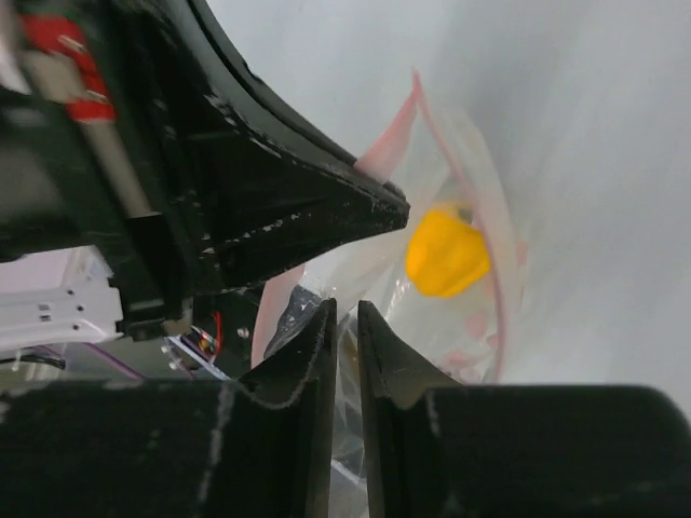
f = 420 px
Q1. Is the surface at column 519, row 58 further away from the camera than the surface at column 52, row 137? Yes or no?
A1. yes

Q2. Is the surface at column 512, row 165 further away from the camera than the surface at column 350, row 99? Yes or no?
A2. no

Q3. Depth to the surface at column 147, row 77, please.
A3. I'd estimate 104 mm.

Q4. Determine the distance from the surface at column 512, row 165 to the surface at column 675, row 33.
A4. Close to 169 mm.

